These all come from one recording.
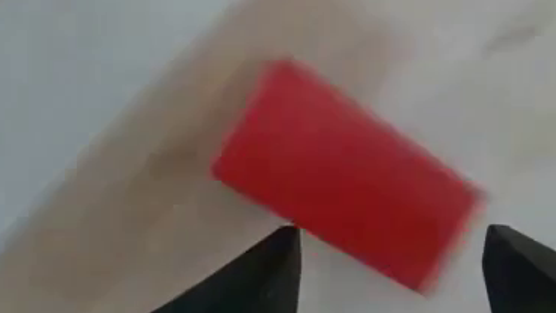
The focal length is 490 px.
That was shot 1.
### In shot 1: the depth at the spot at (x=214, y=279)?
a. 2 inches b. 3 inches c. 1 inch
b

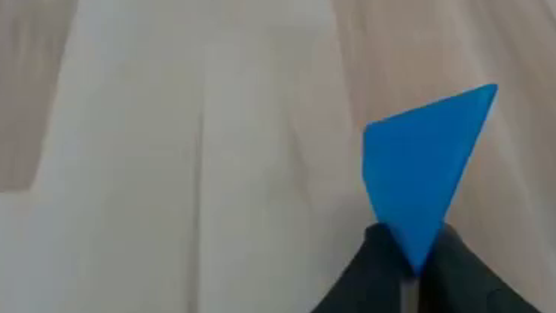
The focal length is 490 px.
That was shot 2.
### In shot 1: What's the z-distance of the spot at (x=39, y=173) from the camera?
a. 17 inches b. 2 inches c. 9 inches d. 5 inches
d

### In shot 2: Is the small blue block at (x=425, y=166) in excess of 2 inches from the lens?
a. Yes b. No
a

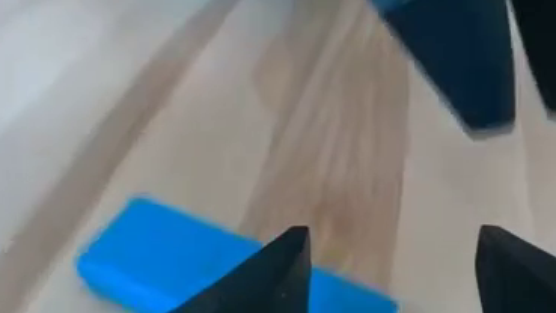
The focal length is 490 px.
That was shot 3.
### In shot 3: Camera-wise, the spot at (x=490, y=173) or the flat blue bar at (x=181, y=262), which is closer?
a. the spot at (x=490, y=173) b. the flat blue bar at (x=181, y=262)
b

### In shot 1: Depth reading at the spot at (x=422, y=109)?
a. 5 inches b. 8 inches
a

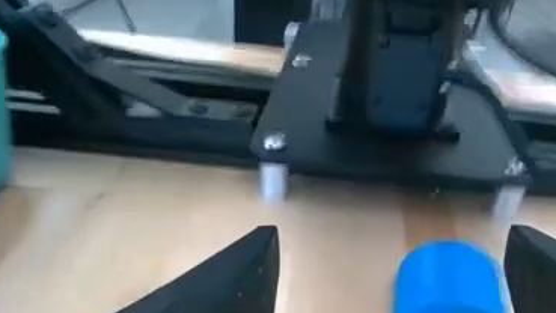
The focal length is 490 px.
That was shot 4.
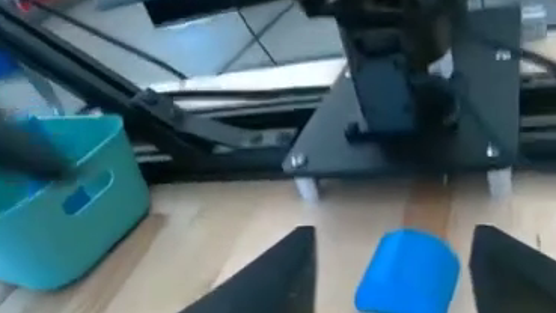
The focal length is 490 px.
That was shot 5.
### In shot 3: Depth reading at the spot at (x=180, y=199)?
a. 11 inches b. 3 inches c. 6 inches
c

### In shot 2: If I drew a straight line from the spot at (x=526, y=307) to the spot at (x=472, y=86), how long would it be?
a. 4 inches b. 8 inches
a

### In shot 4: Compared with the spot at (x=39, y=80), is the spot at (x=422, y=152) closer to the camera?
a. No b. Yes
b

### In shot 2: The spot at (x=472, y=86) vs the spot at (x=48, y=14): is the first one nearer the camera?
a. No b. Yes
b

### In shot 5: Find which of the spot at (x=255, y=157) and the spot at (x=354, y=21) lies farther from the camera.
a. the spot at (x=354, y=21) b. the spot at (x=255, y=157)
b

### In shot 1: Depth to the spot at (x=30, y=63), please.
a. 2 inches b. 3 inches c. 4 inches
c

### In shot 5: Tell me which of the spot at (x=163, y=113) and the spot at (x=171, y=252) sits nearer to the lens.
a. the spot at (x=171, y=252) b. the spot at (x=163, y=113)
a

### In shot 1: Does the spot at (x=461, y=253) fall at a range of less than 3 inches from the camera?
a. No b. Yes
a

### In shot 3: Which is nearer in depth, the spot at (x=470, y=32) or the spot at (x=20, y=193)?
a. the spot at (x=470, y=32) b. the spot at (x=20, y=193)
a

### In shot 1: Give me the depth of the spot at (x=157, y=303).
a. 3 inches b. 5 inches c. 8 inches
b

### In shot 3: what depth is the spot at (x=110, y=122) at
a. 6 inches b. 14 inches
a

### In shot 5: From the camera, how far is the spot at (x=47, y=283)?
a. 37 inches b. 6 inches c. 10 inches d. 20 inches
c

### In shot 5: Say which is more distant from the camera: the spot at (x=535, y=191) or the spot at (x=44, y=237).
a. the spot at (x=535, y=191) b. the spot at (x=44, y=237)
b

